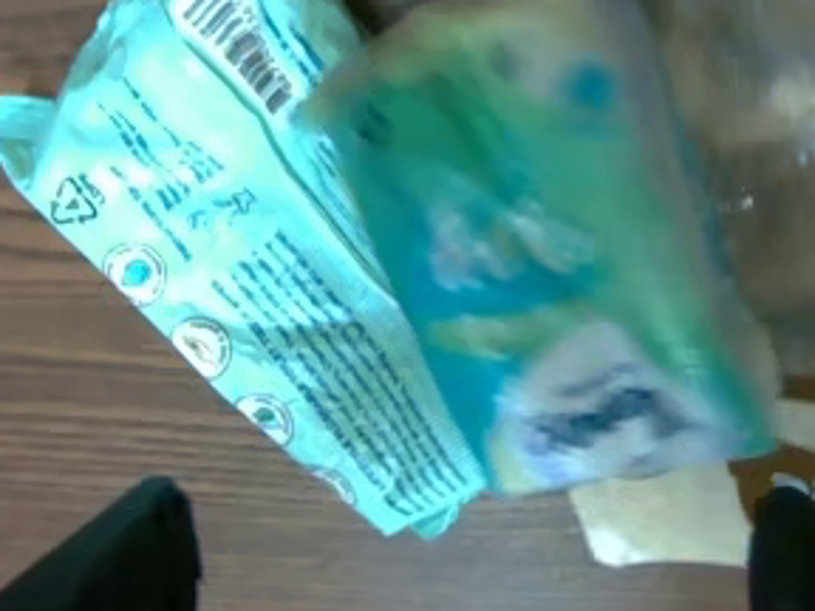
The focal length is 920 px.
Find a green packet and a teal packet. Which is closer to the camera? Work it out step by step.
Green packet: at (174, 168), depth ≈ 16.9 cm
Teal packet: at (499, 123), depth ≈ 12.0 cm
Comparison: 12.0 < 16.9
Closer to the camera: teal packet
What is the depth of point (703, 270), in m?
0.130
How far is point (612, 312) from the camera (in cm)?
12.9
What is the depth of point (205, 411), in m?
0.218
